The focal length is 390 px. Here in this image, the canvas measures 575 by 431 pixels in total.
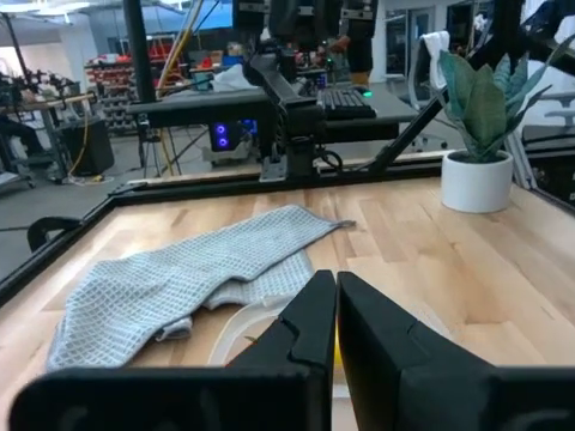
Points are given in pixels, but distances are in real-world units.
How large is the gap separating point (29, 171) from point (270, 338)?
464.2cm

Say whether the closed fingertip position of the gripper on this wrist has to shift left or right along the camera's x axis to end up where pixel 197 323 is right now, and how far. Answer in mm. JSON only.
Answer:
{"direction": "left", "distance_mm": 104}

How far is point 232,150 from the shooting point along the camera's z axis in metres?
3.565

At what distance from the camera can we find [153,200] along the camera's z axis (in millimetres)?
766

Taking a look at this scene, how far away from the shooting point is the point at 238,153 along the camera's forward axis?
3571 mm

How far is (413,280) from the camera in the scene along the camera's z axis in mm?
427

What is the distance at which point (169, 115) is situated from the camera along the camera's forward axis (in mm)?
1104

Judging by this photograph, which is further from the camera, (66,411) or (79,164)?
(79,164)

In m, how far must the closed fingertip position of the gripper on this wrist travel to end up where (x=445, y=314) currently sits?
0.296

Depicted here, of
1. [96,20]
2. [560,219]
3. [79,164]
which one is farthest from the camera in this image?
[96,20]

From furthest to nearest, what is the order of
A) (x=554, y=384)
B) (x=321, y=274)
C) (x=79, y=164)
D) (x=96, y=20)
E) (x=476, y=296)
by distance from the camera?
(x=96, y=20)
(x=79, y=164)
(x=476, y=296)
(x=321, y=274)
(x=554, y=384)

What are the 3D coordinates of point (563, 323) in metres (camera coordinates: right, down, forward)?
(0.245, 0.096, 0.332)

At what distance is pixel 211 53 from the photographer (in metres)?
4.132

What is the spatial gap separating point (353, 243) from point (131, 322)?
290 mm

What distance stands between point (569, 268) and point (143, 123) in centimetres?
108.9

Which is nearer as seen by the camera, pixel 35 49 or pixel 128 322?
pixel 128 322

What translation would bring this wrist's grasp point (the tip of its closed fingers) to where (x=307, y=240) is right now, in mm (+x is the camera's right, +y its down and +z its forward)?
(15, 14, 437)

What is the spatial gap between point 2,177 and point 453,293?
4349 millimetres

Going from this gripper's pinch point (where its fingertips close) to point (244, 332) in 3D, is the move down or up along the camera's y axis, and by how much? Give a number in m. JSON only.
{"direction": "down", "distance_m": 0.085}

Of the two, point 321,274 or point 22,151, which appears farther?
point 22,151

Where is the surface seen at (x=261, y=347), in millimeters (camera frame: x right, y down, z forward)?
(-4, 22, 64)

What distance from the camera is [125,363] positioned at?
340mm

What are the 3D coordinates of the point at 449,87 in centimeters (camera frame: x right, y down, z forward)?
(24.0, -18.9, 56.6)

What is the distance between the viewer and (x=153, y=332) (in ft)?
1.193

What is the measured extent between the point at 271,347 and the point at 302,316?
13 mm

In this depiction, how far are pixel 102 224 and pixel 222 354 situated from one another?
45.9 centimetres

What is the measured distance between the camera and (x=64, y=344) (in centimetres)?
35.3
